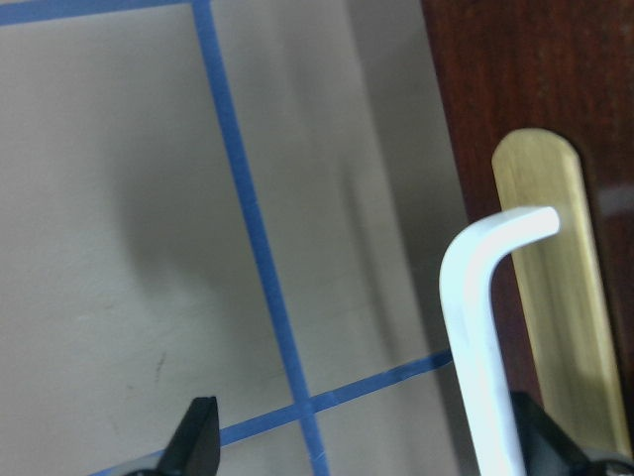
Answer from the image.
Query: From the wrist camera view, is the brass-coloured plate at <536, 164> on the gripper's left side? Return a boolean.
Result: False
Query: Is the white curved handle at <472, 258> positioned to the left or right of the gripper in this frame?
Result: Right.
